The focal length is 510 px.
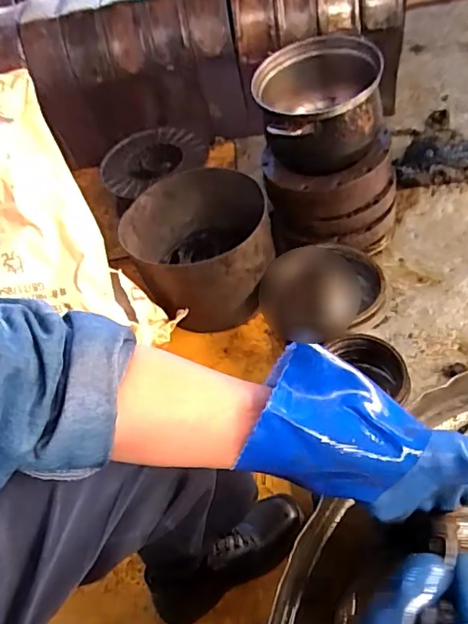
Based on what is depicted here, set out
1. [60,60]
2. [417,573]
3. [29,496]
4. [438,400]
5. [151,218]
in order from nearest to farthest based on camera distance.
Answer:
[417,573]
[29,496]
[438,400]
[151,218]
[60,60]

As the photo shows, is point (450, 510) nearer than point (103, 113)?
Yes

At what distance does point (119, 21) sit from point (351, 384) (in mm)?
1196

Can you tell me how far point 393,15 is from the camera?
1.261 meters

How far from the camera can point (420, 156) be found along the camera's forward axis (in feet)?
3.835

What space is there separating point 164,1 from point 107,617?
121.7 centimetres

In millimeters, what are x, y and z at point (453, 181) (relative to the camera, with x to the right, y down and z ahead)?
(464, -248, 1128)

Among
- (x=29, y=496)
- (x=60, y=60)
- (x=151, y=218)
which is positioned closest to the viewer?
(x=29, y=496)

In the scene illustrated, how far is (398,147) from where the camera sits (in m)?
1.276

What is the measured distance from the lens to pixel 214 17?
1.333 metres

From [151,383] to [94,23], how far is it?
1170mm

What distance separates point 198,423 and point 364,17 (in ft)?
3.937

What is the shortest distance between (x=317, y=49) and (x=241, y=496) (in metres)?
0.801

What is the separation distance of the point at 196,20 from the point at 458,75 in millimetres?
647

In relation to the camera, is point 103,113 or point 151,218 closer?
point 151,218

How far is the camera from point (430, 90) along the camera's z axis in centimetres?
139.6

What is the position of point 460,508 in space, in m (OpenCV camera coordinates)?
(0.175, 0.152, 0.354)

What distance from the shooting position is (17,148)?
0.933 meters

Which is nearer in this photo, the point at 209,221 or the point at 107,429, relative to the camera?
the point at 107,429

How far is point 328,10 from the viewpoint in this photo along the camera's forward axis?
130.7 centimetres

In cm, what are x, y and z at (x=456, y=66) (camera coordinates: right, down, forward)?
(58.2, -58.6, 146.3)

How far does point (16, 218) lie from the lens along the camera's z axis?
854 mm

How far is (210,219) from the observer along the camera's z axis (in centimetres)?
112.6
